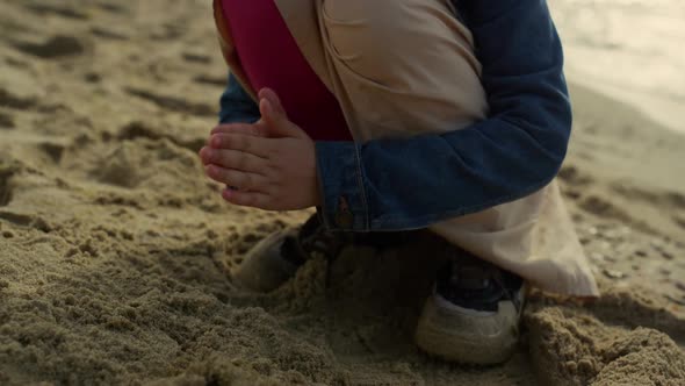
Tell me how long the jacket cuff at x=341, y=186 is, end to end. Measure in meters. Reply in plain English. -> Measured end to end, the jacket cuff at x=341, y=186 is approximately 0.078 m.
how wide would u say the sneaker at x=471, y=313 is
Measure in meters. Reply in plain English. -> Edge to edge, the sneaker at x=471, y=313 spans 0.092 m.
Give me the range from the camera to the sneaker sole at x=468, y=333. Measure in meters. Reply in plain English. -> From the viewpoint of this photo, the sneaker sole at x=468, y=333 is 1.062 m away.
